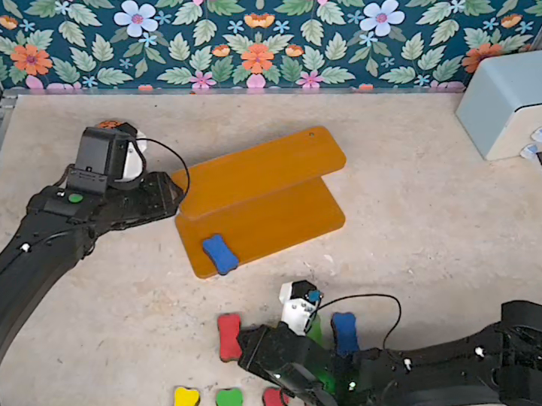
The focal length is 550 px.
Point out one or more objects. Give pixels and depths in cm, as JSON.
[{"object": "yellow eraser upper shelf", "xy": [185, 401], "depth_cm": 81.2}]
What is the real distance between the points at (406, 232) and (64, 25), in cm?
78.7
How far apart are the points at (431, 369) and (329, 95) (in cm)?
75.6
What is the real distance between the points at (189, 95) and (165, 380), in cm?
61.5
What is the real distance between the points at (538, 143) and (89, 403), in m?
0.936
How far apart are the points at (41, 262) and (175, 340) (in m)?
0.413
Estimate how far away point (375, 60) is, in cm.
121.9
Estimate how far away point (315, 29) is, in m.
1.149
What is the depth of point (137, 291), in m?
0.939
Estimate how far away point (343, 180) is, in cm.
108.7
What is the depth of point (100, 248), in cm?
99.2
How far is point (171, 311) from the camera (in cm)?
91.7
